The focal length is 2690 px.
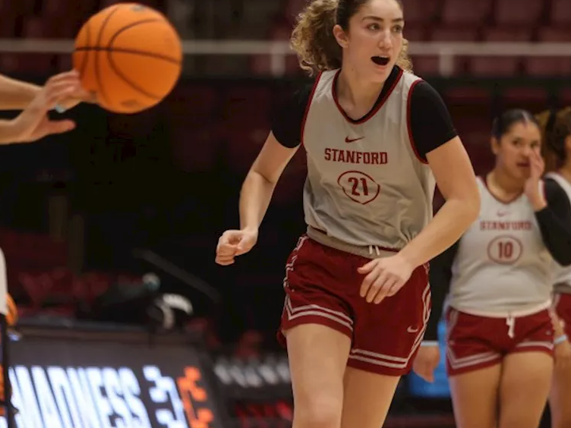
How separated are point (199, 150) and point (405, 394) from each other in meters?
5.74

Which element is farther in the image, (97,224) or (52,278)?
(97,224)

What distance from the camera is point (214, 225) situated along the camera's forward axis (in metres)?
30.5

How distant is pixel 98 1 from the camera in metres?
32.6

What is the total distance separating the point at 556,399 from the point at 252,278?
17.4 m

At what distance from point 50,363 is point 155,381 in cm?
171

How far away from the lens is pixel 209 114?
1154 inches

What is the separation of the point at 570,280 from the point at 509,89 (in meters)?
15.5

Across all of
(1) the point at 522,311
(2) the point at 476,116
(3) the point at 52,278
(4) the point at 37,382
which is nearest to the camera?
(1) the point at 522,311

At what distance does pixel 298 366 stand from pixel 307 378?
0.11 m

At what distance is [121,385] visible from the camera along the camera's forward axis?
16.1 m

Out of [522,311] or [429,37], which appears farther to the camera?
[429,37]

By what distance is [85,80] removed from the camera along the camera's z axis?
291 inches

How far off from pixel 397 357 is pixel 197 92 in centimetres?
2018

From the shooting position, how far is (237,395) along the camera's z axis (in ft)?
70.1

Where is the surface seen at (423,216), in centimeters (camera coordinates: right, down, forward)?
(47, 1, 911)

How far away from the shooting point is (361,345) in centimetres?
892

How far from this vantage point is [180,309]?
60.5 feet

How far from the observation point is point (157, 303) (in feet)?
58.5

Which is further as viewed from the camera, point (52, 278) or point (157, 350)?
point (52, 278)

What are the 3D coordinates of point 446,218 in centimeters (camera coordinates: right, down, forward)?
(52, 2, 861)

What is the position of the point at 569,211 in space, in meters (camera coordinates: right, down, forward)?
(1.31, -0.01, 12.42)

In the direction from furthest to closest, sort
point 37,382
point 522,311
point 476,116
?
point 476,116, point 37,382, point 522,311
